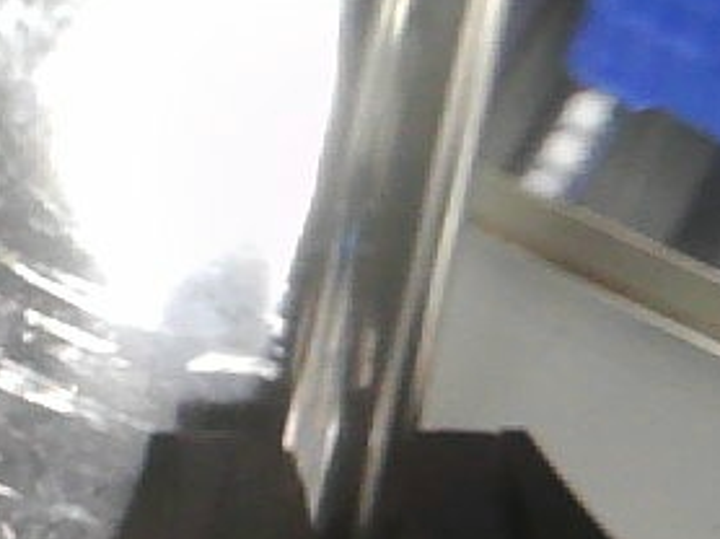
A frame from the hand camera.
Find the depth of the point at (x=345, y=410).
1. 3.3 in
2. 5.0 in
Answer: 2
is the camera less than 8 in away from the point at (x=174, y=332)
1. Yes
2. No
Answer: 1
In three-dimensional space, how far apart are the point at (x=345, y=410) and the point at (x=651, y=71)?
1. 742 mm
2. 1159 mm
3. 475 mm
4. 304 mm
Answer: 1
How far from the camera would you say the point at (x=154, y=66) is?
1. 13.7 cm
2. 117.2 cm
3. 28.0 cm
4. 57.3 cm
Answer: 1
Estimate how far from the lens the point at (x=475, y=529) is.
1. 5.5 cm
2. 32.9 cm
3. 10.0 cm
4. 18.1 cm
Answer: 3
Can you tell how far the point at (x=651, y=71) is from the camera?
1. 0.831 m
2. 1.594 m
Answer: 1
